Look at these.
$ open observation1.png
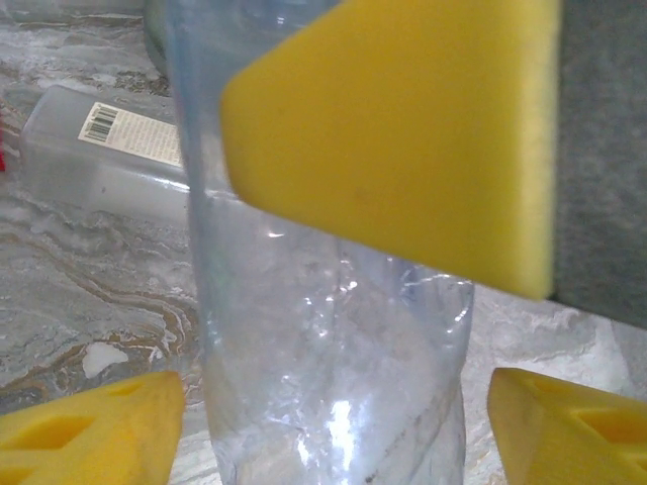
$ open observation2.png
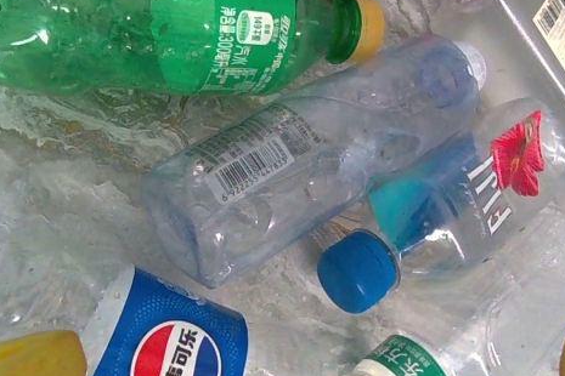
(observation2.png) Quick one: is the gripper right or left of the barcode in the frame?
left
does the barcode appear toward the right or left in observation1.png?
left
